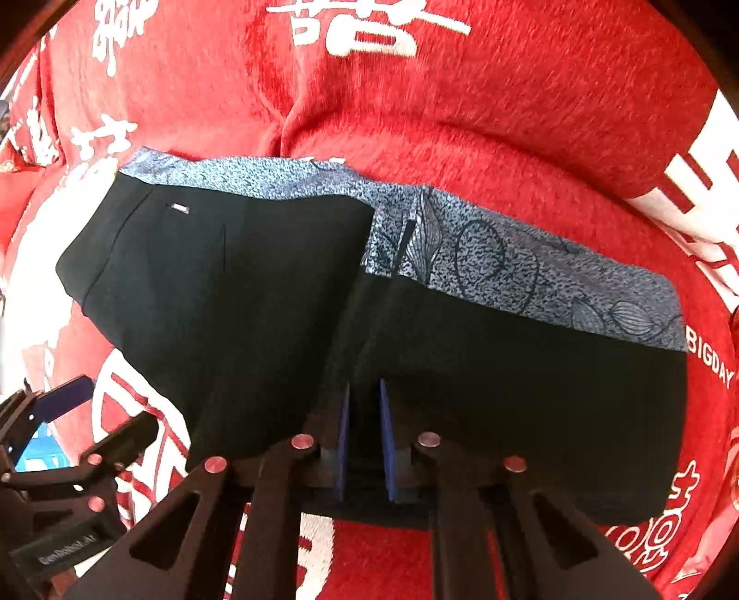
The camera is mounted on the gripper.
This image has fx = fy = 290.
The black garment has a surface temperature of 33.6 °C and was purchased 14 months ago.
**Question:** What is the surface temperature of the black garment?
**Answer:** The surface temperature of the black garment is 33.6 °C.

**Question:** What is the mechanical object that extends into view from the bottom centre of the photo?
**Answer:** It is a gripper with two jaws.

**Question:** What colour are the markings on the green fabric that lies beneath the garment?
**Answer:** The fabric is red, with white markings.

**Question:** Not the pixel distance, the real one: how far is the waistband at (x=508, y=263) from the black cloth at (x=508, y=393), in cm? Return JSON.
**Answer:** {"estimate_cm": 7.1}

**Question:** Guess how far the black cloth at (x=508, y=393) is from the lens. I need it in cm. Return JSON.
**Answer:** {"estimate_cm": 13.1}

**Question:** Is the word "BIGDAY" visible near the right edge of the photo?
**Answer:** Yes, the word "BIGDAY" is visible near the right edge.

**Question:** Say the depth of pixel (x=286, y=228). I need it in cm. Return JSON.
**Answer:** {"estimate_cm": 18.0}

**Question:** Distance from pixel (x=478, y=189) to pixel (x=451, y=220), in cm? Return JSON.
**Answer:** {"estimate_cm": 5.8}

